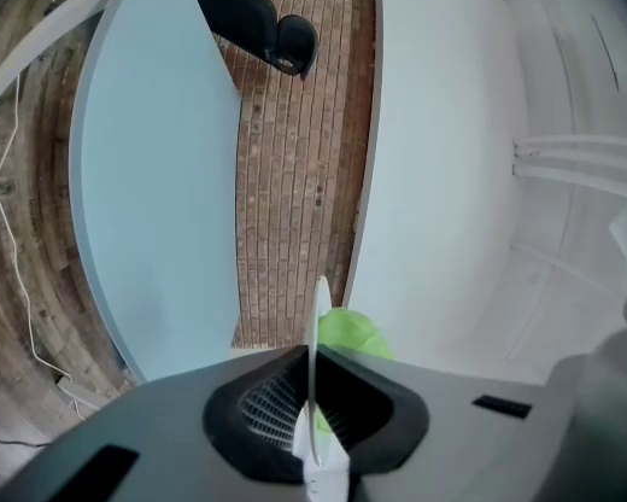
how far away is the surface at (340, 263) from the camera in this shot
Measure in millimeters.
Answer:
1085
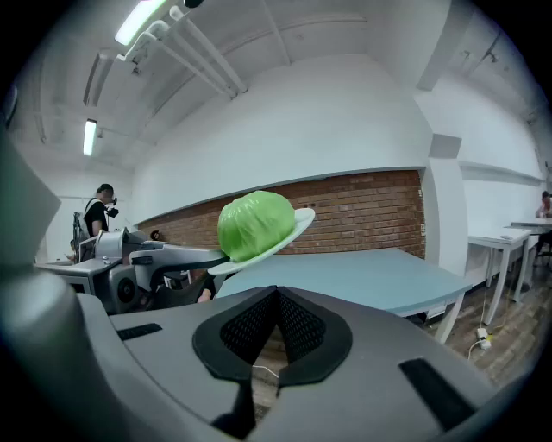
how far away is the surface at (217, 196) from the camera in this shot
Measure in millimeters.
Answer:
1310
